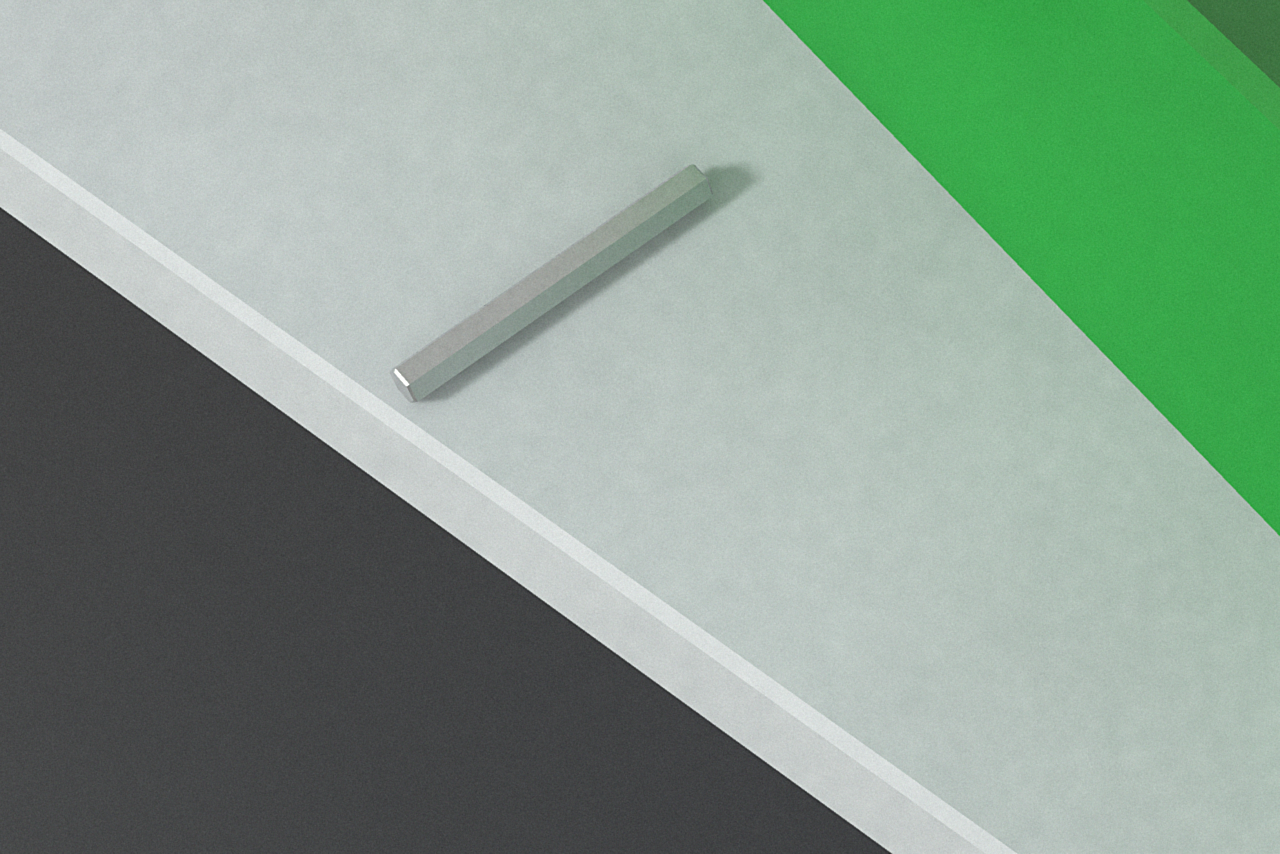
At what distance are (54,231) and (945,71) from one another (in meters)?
0.150

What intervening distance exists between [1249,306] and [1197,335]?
0.017m

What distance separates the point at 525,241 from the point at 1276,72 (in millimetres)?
123

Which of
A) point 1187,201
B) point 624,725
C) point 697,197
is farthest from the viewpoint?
point 624,725

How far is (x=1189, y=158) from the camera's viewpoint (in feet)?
1.020

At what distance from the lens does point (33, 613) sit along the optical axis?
1122 mm

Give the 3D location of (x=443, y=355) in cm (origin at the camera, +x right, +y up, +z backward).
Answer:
(-2.9, 1.1, -35.5)

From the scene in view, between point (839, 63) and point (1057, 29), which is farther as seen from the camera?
point (839, 63)

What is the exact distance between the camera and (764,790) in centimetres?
108.5

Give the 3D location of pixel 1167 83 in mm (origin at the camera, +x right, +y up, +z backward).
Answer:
(67, 44, -305)

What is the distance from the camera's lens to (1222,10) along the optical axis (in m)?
0.387

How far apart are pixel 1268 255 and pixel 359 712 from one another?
83.4cm

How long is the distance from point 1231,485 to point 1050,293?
4.0 centimetres

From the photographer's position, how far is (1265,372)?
326 millimetres

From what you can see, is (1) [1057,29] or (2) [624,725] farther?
(2) [624,725]

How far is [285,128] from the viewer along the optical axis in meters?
0.380

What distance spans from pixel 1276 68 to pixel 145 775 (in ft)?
2.646

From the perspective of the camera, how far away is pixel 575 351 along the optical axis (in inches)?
14.25

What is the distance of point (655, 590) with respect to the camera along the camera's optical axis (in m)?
0.344

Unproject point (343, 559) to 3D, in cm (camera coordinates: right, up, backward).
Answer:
(-14.1, -6.3, -113.5)

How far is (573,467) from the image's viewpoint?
353 mm

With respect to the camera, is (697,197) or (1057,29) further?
(697,197)

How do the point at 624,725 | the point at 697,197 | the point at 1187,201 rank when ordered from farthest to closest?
the point at 624,725, the point at 697,197, the point at 1187,201
